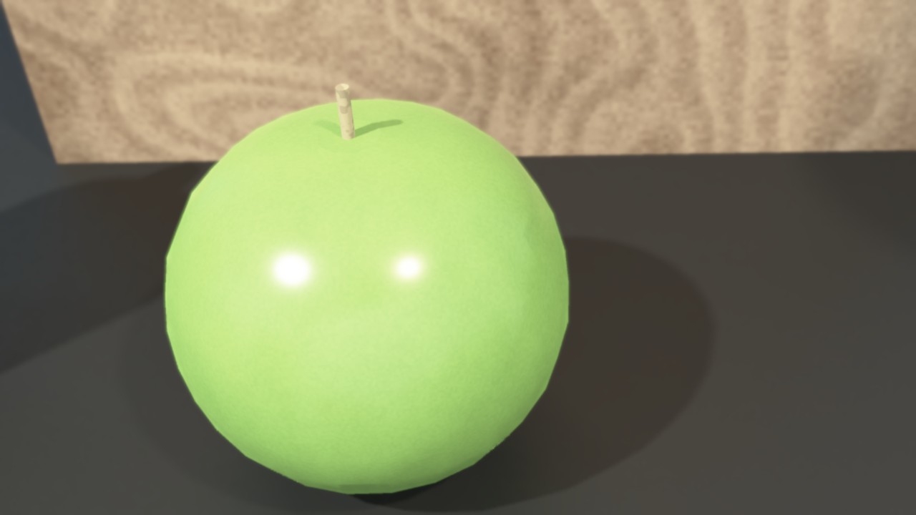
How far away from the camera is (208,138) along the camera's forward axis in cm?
32.6

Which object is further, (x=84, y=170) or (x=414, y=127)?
(x=84, y=170)

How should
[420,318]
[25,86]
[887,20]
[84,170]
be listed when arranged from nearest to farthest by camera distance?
[420,318]
[887,20]
[84,170]
[25,86]

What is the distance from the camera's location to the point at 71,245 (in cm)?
30.0

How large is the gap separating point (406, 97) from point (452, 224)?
0.138 m

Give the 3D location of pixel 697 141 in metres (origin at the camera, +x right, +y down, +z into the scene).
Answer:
(0.072, -0.035, 0.318)

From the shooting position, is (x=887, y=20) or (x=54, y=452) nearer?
(x=54, y=452)

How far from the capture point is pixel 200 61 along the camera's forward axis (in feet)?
1.017

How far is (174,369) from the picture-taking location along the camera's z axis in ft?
0.843

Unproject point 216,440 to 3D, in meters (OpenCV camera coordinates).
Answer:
(-0.055, 0.041, 0.238)

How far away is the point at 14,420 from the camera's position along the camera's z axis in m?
0.246

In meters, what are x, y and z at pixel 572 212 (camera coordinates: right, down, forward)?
(0.032, -0.013, 0.300)

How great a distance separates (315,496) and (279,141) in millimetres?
77

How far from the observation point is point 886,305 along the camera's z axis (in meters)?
0.261

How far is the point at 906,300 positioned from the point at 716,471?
0.254ft

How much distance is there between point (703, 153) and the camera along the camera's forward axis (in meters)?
0.320

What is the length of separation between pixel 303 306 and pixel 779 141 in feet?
0.624

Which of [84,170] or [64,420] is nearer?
[64,420]

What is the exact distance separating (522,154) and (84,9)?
134 millimetres

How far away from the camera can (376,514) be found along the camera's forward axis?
21.9 centimetres

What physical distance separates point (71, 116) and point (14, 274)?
5.9 cm

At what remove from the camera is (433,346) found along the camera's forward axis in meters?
0.180

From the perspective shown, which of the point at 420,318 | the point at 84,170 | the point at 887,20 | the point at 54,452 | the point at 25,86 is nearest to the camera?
the point at 420,318
